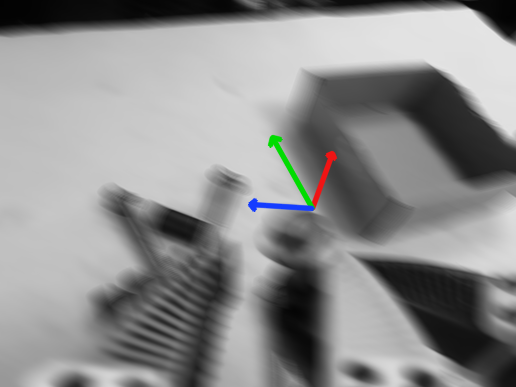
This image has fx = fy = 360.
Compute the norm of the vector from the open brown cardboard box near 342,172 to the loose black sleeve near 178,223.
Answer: around 14.0 cm
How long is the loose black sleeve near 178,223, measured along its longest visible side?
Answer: around 3.6 cm
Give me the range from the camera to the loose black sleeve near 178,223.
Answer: around 25.4 cm
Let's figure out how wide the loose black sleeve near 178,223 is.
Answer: around 1.7 cm
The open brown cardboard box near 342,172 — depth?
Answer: around 30.2 cm
